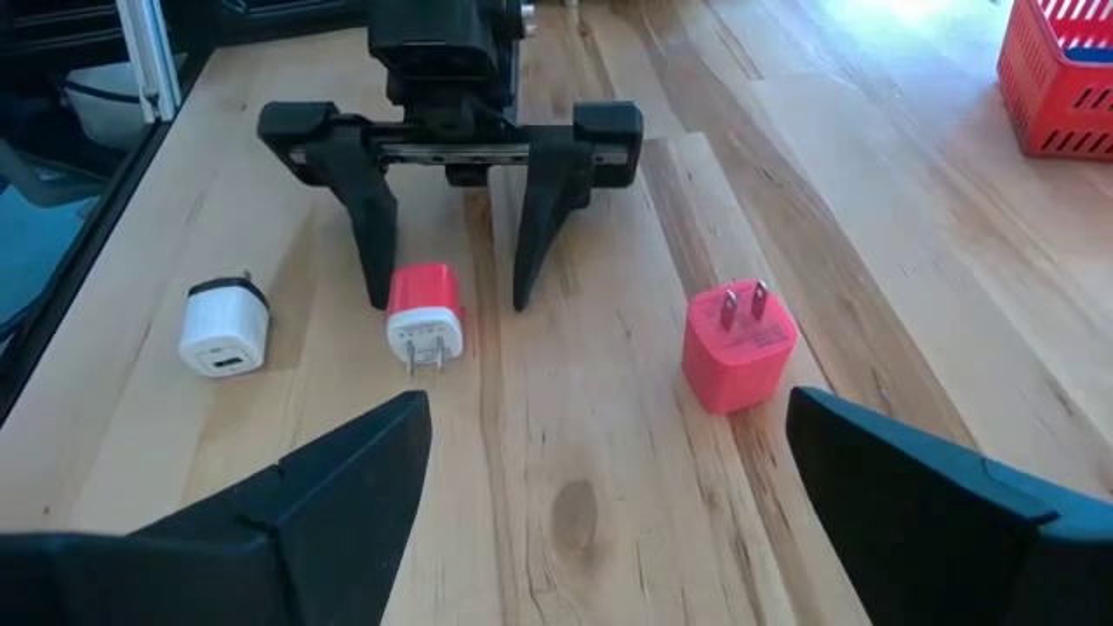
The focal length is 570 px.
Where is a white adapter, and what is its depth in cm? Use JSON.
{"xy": [226, 327], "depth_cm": 24.1}
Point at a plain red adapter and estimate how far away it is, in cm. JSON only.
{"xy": [739, 346], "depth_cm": 20.1}
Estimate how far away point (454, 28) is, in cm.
21.4
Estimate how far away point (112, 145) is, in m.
1.028
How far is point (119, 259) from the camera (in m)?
0.316
